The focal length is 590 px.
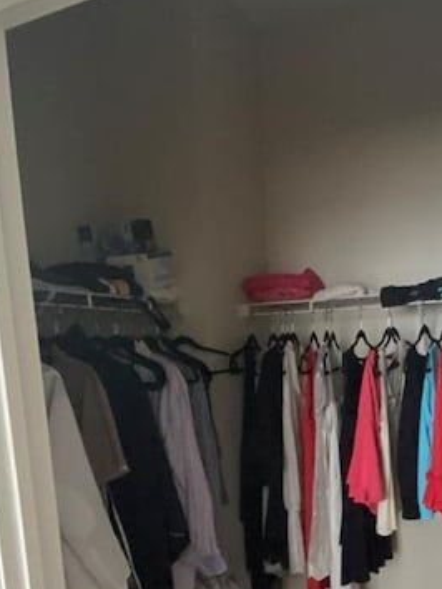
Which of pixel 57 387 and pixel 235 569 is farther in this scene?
pixel 235 569

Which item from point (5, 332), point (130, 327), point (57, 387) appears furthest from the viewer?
point (130, 327)

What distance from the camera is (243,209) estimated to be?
2.68 metres

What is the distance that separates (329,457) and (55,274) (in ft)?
3.80

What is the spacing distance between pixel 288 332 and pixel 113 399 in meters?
0.93

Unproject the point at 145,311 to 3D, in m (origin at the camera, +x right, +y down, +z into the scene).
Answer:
(-0.26, 0.08, 2.17)

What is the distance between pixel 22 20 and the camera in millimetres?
1009

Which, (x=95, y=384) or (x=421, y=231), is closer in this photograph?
(x=95, y=384)

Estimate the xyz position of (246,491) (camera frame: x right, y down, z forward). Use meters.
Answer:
(0.11, 0.82, 2.32)

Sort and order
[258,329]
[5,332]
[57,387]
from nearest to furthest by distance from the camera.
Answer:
[5,332] → [57,387] → [258,329]

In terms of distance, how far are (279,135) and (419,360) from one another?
1.26m

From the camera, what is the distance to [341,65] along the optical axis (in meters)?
2.73

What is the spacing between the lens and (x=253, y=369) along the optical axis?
2417mm

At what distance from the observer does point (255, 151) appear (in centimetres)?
283

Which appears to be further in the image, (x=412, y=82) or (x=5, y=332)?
(x=412, y=82)

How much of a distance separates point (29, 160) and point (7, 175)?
132 cm

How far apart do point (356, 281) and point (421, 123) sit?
0.66m

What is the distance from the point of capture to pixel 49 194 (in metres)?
2.28

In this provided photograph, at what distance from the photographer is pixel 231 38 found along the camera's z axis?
274cm

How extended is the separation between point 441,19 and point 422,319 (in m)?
1.15

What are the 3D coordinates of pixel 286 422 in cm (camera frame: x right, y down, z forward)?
(26, 52, 229)

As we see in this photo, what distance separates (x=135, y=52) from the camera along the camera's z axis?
8.44 feet

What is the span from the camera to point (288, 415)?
7.51 feet
